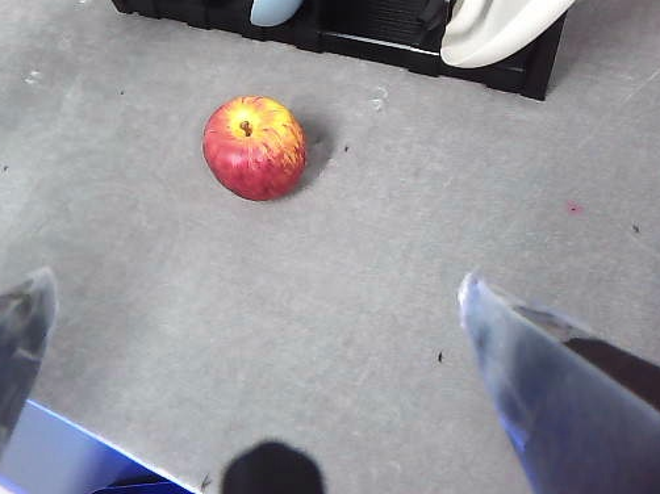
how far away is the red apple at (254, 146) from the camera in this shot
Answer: 40.0 cm.
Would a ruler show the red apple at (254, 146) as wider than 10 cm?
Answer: No.
